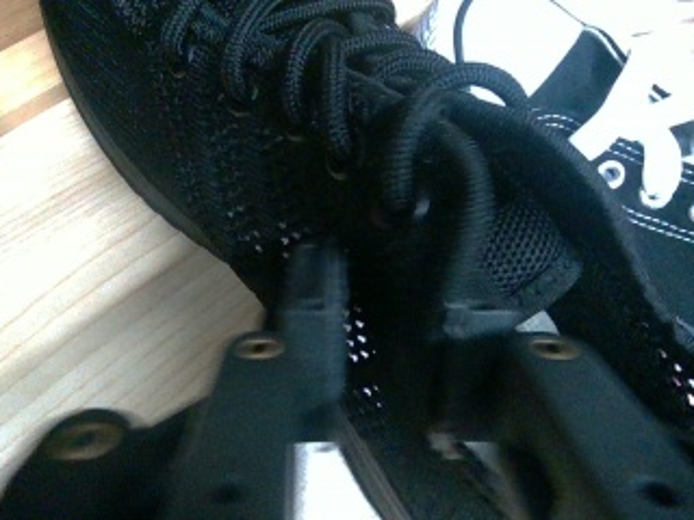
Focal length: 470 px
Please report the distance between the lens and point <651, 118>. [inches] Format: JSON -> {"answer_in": 6.3}
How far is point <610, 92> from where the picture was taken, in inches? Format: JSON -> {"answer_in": 6.3}
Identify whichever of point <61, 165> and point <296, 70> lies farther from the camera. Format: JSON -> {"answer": "point <61, 165>"}
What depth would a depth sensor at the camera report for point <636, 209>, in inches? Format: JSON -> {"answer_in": 6.5}
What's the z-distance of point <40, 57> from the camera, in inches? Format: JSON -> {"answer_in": 6.6}
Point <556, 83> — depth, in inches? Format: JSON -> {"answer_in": 6.5}
